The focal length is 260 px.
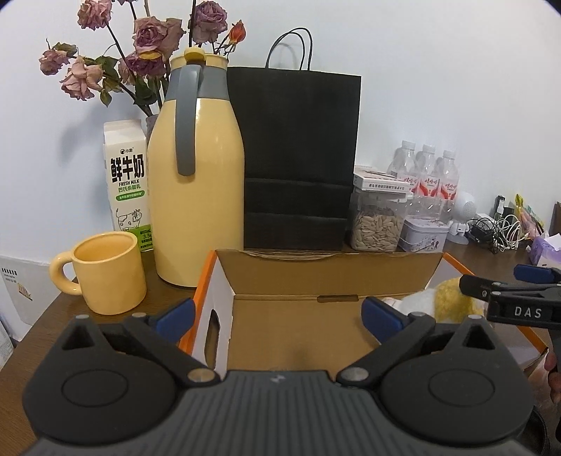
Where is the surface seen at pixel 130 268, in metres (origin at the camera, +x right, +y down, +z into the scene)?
(-0.176, 0.041, 0.274)

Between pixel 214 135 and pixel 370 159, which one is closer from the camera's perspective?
pixel 214 135

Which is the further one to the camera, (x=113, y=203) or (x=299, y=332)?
(x=113, y=203)

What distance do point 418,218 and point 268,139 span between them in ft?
1.186

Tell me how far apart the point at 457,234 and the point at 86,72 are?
0.854 meters

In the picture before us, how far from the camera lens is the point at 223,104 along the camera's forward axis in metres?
0.296

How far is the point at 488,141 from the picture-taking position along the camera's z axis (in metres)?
0.528

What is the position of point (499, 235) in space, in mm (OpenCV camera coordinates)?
(634, 4, 553)

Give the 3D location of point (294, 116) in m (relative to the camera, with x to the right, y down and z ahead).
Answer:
(0.027, -0.197, 0.406)

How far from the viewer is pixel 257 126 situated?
41.3 cm

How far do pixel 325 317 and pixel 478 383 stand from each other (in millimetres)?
265

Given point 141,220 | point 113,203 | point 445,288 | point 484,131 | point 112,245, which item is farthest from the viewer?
point 484,131

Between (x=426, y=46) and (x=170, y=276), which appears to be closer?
(x=170, y=276)

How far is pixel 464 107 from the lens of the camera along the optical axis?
49.4cm

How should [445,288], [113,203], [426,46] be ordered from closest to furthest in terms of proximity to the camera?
[445,288] < [113,203] < [426,46]

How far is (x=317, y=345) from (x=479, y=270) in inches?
16.30

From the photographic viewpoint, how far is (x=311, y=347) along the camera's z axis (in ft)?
0.842

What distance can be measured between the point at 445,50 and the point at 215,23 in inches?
22.09

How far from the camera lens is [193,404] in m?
0.047

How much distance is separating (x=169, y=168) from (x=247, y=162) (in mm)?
179

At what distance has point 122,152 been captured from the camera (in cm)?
34.4

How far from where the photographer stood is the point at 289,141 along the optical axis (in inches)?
16.60

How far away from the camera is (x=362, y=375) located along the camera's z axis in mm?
59
